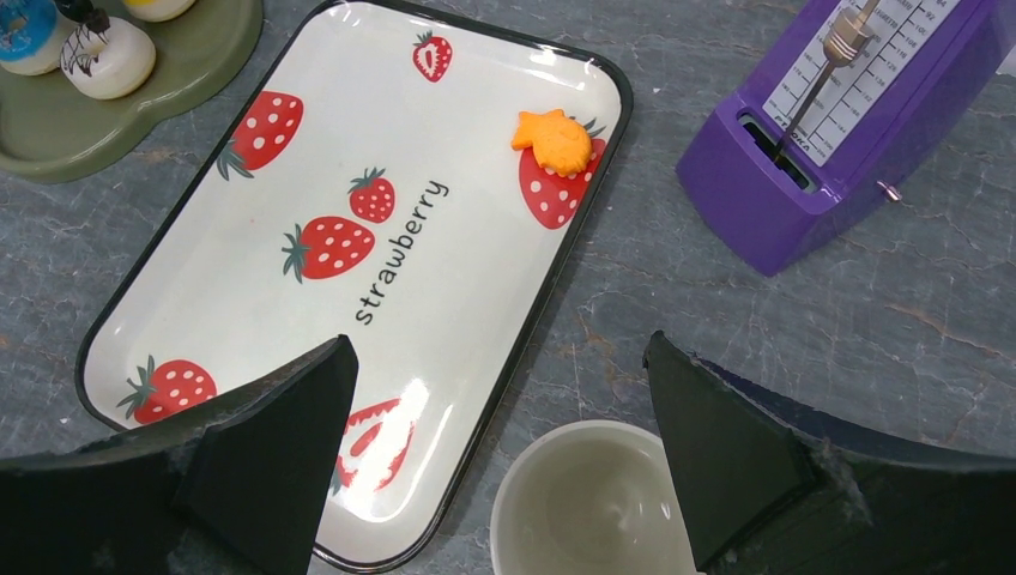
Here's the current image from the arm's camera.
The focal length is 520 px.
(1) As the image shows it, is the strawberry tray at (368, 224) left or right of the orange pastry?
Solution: Left
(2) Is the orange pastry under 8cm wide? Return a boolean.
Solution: True
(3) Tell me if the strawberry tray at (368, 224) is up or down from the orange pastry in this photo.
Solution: Down
